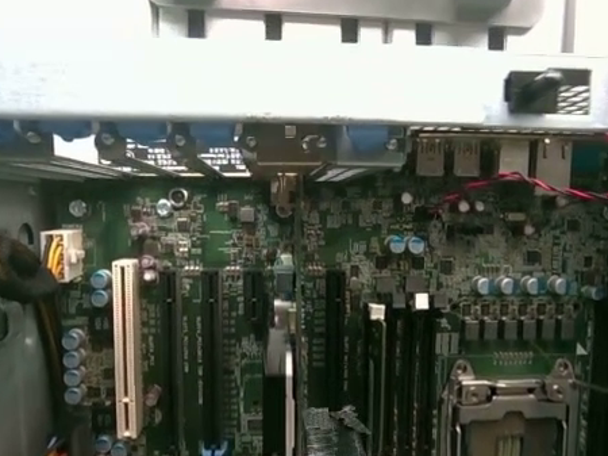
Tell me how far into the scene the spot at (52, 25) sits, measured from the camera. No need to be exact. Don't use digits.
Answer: Twenty-seven centimetres.
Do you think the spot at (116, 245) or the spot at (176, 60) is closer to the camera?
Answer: The spot at (176, 60).
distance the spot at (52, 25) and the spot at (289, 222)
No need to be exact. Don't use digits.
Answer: Fifteen centimetres.
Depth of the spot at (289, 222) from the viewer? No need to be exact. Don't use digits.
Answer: Twenty-seven centimetres.
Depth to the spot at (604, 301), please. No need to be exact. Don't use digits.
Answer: Twenty-eight centimetres.
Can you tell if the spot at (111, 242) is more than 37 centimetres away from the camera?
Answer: No.
